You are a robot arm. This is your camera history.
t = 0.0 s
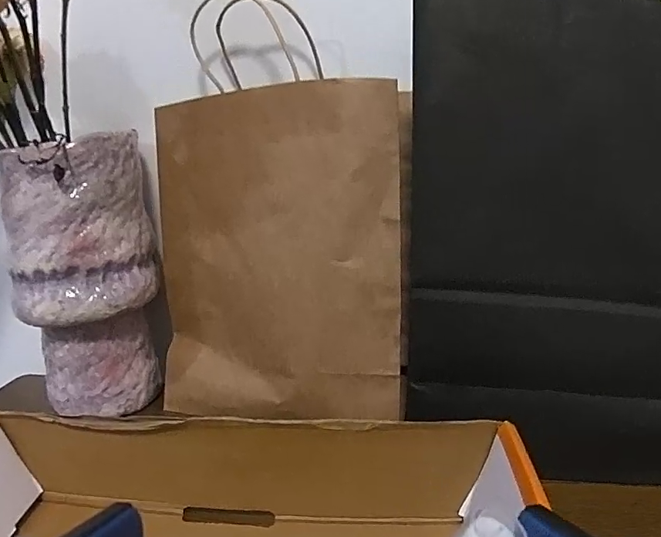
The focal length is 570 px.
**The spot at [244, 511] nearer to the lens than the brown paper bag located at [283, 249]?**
Yes

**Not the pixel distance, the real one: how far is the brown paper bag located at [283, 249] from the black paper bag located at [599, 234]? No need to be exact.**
Between the brown paper bag located at [283, 249] and the black paper bag located at [599, 234], the distance is 22 centimeters.

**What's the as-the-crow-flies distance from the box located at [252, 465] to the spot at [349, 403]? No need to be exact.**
A string stretched from the box located at [252, 465] to the spot at [349, 403] would measure 12 centimeters.

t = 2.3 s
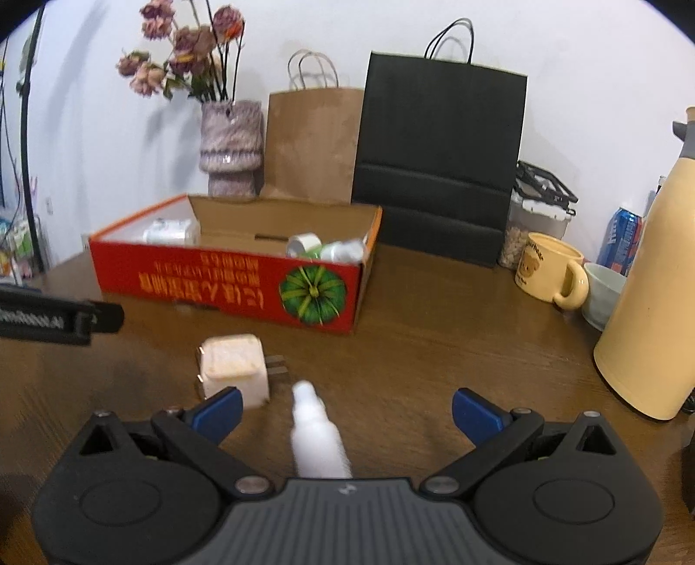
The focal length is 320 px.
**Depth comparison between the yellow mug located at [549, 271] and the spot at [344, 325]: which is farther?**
Of the yellow mug located at [549, 271] and the spot at [344, 325], the one farther from the camera is the yellow mug located at [549, 271].

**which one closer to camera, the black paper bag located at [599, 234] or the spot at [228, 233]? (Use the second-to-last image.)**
Between the black paper bag located at [599, 234] and the spot at [228, 233], the one that comes first in depth is the black paper bag located at [599, 234].

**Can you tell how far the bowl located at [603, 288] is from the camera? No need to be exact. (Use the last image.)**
The camera sees the bowl located at [603, 288] at a depth of 32 centimeters.

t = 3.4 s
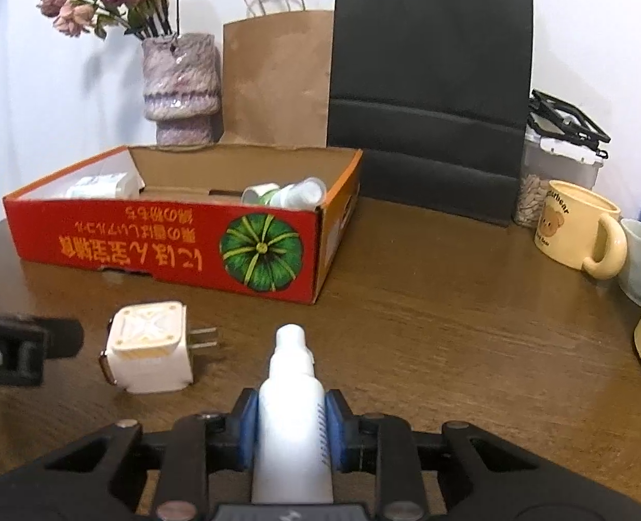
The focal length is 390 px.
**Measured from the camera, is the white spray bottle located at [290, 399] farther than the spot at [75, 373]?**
No

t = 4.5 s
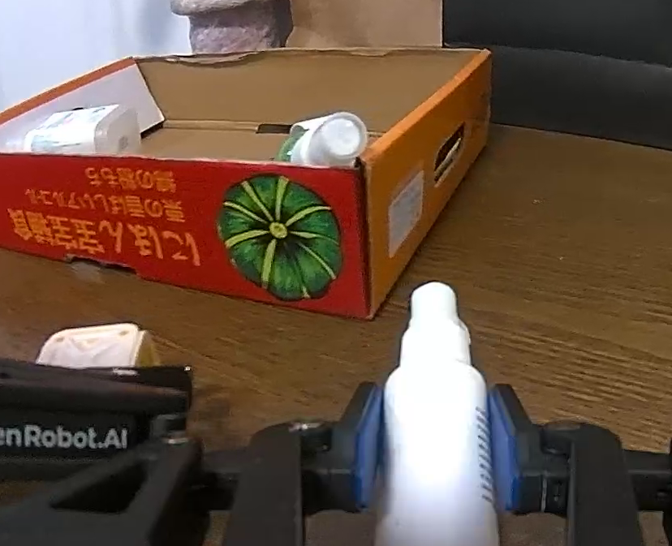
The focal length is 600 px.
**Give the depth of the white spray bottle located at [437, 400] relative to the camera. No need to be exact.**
The distance between the camera and the white spray bottle located at [437, 400] comes out to 13 centimeters.

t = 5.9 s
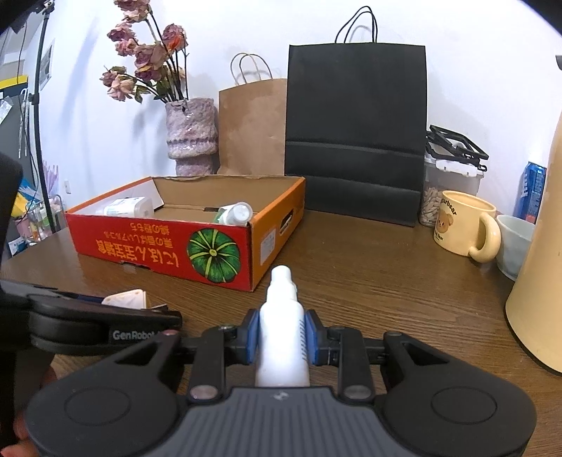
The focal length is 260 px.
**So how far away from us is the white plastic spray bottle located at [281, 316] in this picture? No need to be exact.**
From the lens, the white plastic spray bottle located at [281, 316] is about 13 centimeters away.

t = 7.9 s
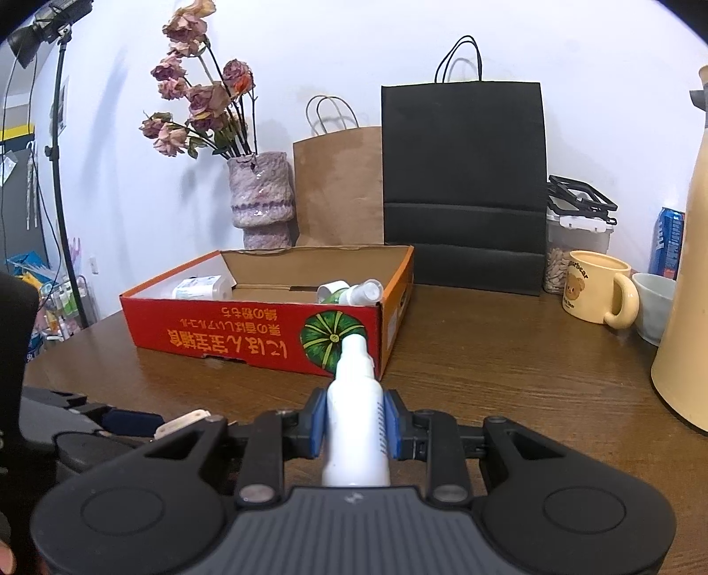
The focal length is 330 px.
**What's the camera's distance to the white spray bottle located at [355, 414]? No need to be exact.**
The estimated depth of the white spray bottle located at [355, 414] from the camera is 12 centimeters.

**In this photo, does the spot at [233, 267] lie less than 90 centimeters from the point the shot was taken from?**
Yes

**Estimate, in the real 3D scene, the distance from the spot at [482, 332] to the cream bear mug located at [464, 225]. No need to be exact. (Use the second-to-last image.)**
The spot at [482, 332] and the cream bear mug located at [464, 225] sit about 18 centimeters from each other.

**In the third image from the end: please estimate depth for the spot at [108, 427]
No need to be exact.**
The image puts the spot at [108, 427] at a depth of 12 centimeters.

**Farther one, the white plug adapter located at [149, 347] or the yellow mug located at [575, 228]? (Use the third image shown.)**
Of the white plug adapter located at [149, 347] and the yellow mug located at [575, 228], the one farther from the camera is the yellow mug.

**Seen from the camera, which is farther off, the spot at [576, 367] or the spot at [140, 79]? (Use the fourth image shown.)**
For the spot at [576, 367] versus the spot at [140, 79], the deeper object is the spot at [140, 79].

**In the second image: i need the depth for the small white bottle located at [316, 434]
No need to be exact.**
Looking through the camera, the small white bottle located at [316, 434] is about 17 centimeters away.

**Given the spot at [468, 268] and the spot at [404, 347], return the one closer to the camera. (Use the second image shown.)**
Of the spot at [468, 268] and the spot at [404, 347], the lower depth value goes to the spot at [404, 347].

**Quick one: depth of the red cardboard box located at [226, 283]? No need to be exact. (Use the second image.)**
The camera sees the red cardboard box located at [226, 283] at a depth of 28 centimeters.

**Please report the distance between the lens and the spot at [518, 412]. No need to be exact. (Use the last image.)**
The spot at [518, 412] sits 23 centimeters from the camera.

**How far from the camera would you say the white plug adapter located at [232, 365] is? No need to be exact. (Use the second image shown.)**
Seen from the camera, the white plug adapter located at [232, 365] lies at a depth of 20 centimeters.

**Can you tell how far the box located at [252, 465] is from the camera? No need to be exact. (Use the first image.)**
The camera is separated from the box located at [252, 465] by 32 centimeters.

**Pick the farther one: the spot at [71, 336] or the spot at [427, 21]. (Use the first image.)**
Comparing the spot at [71, 336] with the spot at [427, 21], the object at greater depth is the spot at [71, 336].

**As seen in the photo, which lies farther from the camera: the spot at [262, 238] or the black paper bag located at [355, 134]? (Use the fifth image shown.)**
Of the spot at [262, 238] and the black paper bag located at [355, 134], the one with the larger depth is the black paper bag located at [355, 134].

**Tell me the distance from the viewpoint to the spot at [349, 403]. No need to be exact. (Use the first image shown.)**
From the lens, the spot at [349, 403] is about 42 centimeters away.

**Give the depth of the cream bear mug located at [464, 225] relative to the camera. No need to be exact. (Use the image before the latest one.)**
The distance between the lens and the cream bear mug located at [464, 225] is 30 centimeters.

